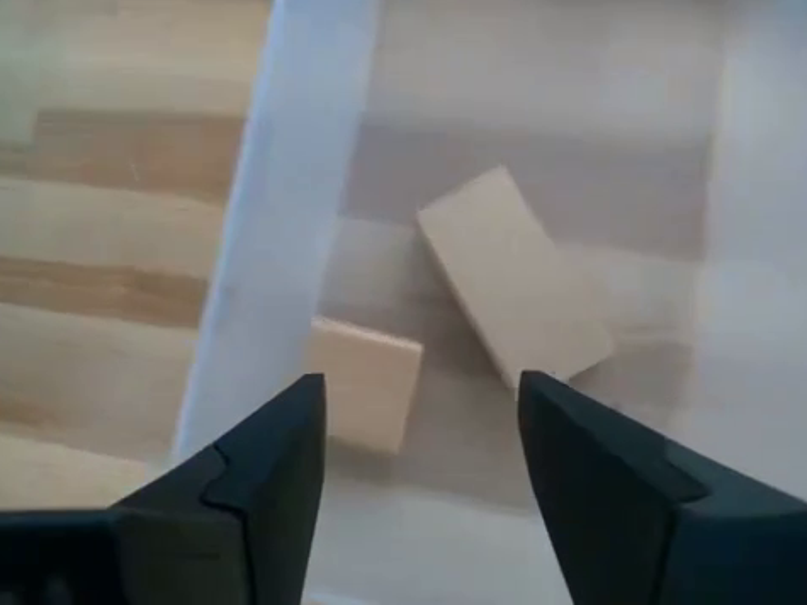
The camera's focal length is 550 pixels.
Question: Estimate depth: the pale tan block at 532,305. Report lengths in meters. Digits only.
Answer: 0.158

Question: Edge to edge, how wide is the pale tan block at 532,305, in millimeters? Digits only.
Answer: 32

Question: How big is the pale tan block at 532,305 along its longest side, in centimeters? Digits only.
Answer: 6.2

